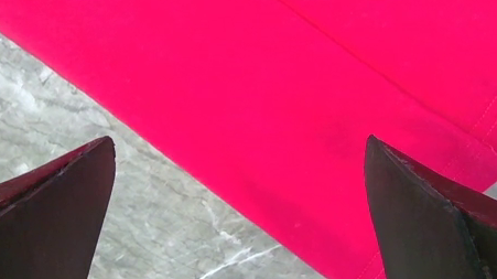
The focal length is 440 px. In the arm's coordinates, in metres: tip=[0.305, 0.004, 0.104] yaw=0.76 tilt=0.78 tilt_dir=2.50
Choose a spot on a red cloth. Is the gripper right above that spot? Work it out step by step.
Red cloth: pixel (263, 10)
Going straight down, the gripper lands at: (271, 112)
Gap right in the image ~ -0.004 m
Gap up in the image ~ 0.055 m
Image right, in the arm's axes = (cos(yaw), sin(yaw)) = (cos(0.76), sin(0.76)) = (0.725, 0.689)
Image up, in the arm's axes = (-sin(yaw), cos(yaw)) = (-0.689, 0.725)
Move = gap right * image right + gap up * image up = -0.004 * (0.725, 0.689) + 0.055 * (-0.689, 0.725) = (-0.041, 0.037) m
Target = tip + move = (0.305, 0.004) + (-0.041, 0.037) = (0.264, 0.041) m
Distance to move = sqrt((-0.041)**2 + 0.037**2) = 0.055 m
Lined up (within 0.02 m)? 0.055 >= 0.02, so no
